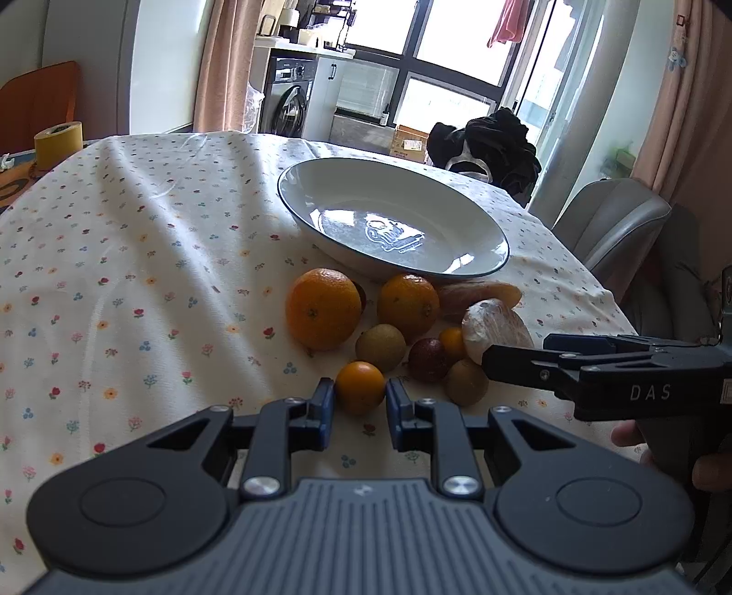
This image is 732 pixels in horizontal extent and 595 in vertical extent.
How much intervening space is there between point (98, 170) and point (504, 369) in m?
0.45

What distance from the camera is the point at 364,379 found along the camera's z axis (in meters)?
0.15

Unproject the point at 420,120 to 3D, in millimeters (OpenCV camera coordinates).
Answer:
(495, -1548, 2526)

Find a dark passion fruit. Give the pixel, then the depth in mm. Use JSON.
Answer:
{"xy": [427, 359], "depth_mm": 184}

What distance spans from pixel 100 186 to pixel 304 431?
352 mm

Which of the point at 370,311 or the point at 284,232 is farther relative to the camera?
the point at 284,232

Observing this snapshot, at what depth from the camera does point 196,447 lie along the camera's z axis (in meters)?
0.07

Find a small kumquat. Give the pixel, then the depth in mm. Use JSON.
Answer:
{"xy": [360, 387], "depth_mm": 146}

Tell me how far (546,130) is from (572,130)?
0.35 metres

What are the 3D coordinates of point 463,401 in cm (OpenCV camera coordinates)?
(5.7, 5.4, 18.0)

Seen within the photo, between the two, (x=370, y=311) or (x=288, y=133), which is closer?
(x=370, y=311)

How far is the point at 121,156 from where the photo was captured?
322mm

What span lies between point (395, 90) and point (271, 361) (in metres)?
2.86

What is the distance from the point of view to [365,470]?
0.472 feet

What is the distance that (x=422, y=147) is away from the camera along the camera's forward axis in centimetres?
222.7

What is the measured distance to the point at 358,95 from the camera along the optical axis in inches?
96.83

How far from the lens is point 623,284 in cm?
104.7

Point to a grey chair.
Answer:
(613,220)

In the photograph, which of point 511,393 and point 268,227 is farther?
point 268,227

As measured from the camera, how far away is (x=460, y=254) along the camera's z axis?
0.30m
